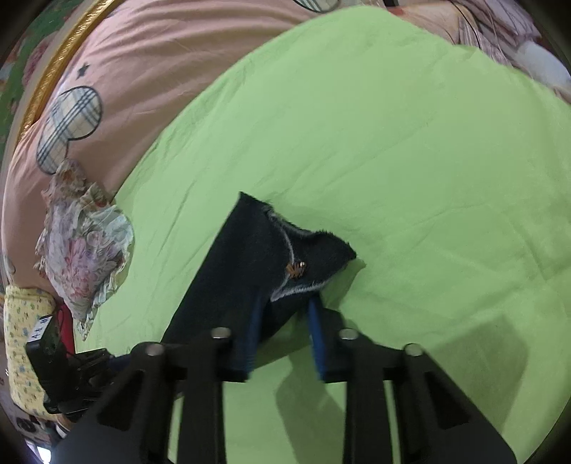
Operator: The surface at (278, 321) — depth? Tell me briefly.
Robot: I'd say 4.6 in.
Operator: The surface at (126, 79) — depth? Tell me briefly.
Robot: I'd say 9.2 in.
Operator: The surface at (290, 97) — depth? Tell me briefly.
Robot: I'd say 8.1 in.
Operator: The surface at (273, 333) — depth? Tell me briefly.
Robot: I'd say 4.8 in.
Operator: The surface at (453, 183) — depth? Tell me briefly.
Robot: I'd say 4.0 in.
